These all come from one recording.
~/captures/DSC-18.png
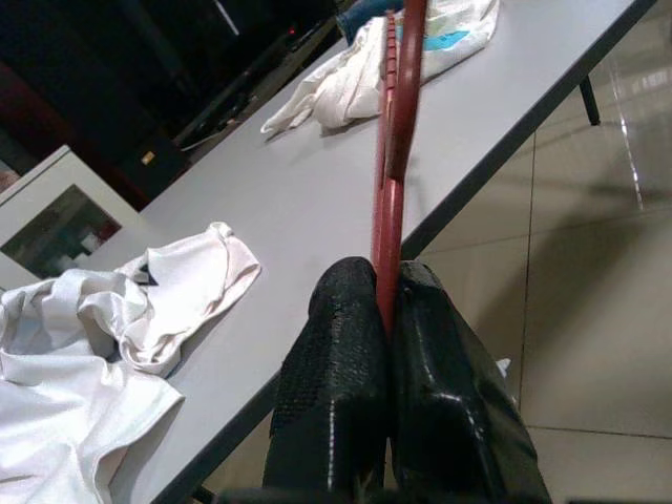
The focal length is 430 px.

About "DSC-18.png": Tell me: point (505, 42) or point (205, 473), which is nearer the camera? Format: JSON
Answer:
{"answer": "point (205, 473)"}
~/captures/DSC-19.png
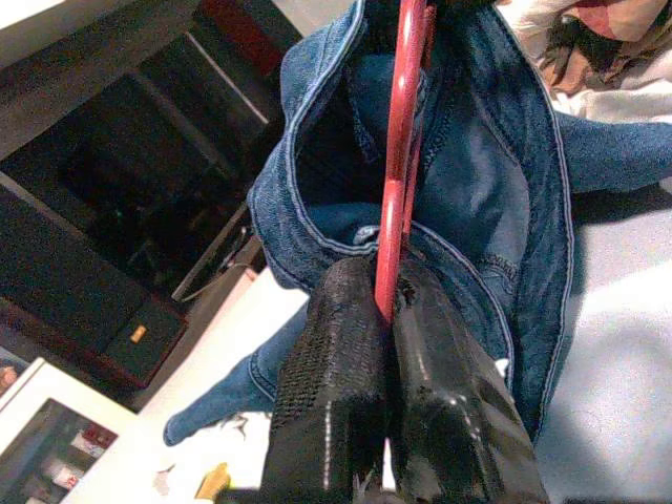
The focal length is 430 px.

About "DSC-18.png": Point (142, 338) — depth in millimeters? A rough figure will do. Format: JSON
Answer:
{"answer_mm": 338}
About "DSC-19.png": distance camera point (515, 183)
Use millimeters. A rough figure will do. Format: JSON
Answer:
{"answer_mm": 216}
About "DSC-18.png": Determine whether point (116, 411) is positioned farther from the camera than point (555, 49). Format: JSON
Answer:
{"answer": false}
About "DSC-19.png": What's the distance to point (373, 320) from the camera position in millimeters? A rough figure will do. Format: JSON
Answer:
{"answer_mm": 69}
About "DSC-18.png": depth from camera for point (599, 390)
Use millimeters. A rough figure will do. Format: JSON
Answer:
{"answer_mm": 867}
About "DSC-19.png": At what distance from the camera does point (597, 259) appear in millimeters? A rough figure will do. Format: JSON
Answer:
{"answer_mm": 255}
